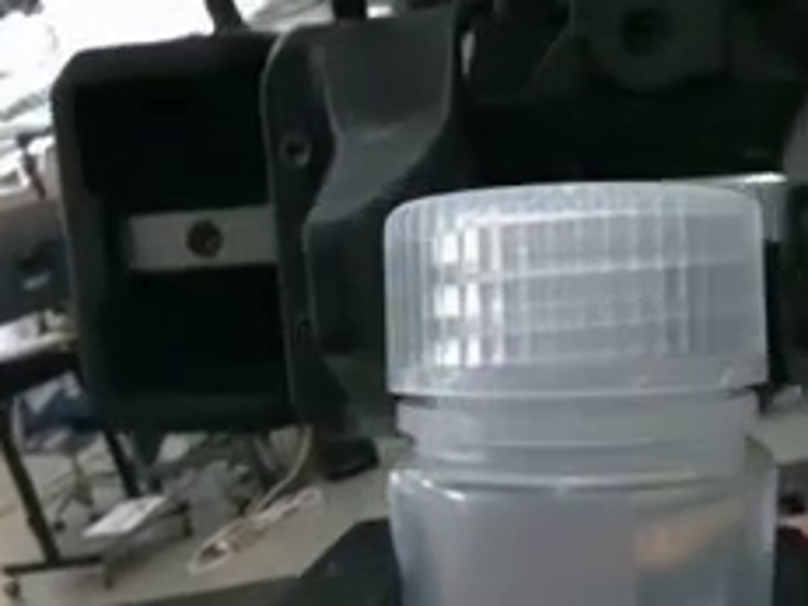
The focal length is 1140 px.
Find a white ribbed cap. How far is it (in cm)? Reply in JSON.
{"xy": [571, 285], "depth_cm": 8.7}
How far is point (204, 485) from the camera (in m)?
4.648
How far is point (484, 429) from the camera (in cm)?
8.9
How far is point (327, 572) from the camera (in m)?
0.094
